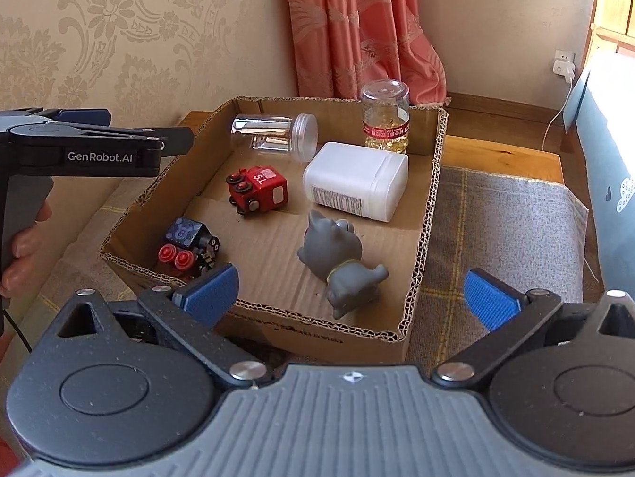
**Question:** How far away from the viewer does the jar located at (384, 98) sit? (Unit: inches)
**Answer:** 12.3

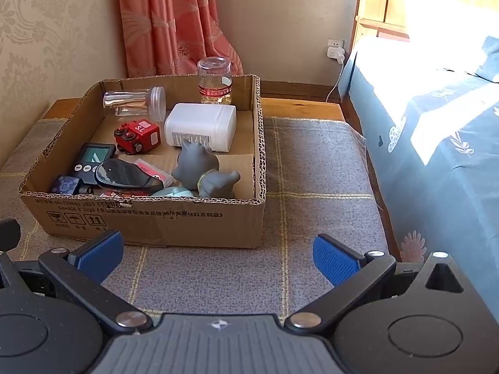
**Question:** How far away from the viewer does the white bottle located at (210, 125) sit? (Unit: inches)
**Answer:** 14.2

